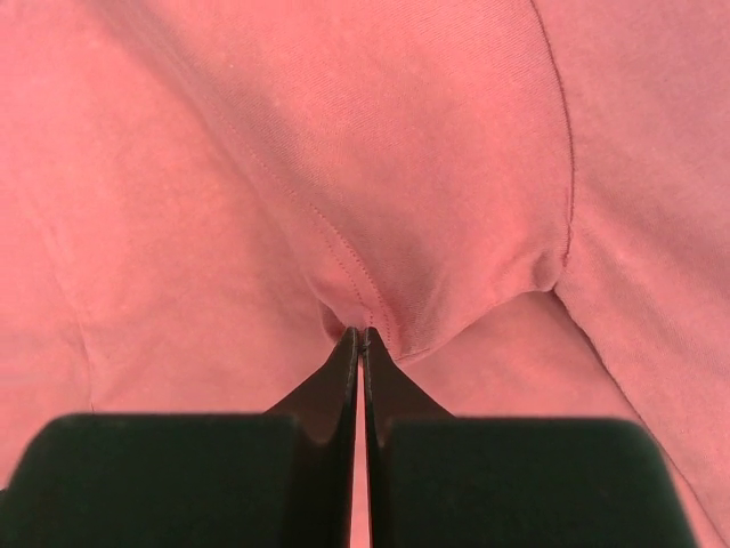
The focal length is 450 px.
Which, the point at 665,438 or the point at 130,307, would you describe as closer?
the point at 665,438

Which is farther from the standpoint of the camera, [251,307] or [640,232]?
[251,307]

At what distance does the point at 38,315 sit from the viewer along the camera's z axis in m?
0.227

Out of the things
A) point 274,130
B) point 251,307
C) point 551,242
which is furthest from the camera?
point 251,307

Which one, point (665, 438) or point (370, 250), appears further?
point (665, 438)

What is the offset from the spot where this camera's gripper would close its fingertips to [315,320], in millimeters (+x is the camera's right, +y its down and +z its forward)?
(-21, -1, 53)

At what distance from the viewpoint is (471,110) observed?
0.154 m

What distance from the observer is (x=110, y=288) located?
217 mm

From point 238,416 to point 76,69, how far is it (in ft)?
0.757

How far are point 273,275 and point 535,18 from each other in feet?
0.469

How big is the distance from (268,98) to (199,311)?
4.40 inches

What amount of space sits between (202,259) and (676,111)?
197 millimetres

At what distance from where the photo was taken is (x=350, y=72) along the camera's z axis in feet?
0.478

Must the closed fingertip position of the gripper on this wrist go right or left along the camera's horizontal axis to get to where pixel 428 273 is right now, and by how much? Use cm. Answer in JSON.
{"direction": "right", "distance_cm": 2.3}

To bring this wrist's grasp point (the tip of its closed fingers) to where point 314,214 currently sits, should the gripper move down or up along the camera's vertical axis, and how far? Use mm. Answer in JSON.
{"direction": "up", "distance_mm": 41}

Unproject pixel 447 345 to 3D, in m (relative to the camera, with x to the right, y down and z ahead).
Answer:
(0.035, 0.028, 0.193)

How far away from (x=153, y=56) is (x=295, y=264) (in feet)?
0.359

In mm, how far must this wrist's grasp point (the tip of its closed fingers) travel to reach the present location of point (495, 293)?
56

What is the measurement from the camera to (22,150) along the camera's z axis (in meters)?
0.212

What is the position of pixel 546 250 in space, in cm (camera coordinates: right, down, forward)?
(6.8, -1.1, 16.8)

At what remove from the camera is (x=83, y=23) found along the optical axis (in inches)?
7.71

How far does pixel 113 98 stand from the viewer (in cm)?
20.0

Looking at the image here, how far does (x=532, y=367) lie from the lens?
0.623 feet

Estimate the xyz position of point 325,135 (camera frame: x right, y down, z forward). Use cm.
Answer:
(-1.3, -4.6, 14.4)

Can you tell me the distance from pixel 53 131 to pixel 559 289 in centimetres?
23.6

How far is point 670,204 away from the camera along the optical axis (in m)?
0.158

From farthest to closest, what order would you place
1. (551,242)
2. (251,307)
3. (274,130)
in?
(251,307) > (551,242) > (274,130)
